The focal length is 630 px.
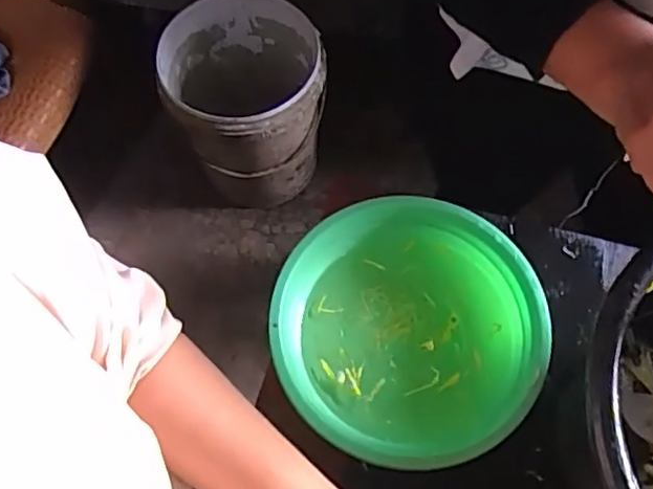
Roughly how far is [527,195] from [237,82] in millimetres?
685

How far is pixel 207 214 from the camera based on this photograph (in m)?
1.395

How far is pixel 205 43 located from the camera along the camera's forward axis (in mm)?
1277

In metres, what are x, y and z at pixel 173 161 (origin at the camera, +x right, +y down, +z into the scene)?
(-0.334, -0.181, 1.372)

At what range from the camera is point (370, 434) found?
544 millimetres

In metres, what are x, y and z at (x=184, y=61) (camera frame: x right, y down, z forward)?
(-0.293, -0.380, 1.301)

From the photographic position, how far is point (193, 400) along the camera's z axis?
14.26 inches

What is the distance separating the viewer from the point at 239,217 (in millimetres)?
1395

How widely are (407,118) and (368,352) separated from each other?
2.757ft

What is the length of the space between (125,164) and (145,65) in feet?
0.744

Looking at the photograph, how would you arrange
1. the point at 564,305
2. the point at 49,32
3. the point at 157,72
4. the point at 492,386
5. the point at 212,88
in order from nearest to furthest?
1. the point at 492,386
2. the point at 564,305
3. the point at 157,72
4. the point at 49,32
5. the point at 212,88

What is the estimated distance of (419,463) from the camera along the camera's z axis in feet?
1.618

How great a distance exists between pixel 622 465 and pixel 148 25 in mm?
1190

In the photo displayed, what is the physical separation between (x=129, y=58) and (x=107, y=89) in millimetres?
85

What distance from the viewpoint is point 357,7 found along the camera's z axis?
1206mm

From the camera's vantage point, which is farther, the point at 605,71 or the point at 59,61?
the point at 59,61

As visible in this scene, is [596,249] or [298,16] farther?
[298,16]

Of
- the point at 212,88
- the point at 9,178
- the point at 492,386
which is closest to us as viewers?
the point at 9,178

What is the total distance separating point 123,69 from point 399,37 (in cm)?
56.0

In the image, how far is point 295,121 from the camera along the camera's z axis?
3.679 feet

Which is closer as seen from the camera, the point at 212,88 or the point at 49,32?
the point at 49,32

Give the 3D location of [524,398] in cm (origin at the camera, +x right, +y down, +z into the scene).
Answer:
(16.3, 12.7, 51.8)

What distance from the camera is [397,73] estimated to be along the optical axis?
1.273m
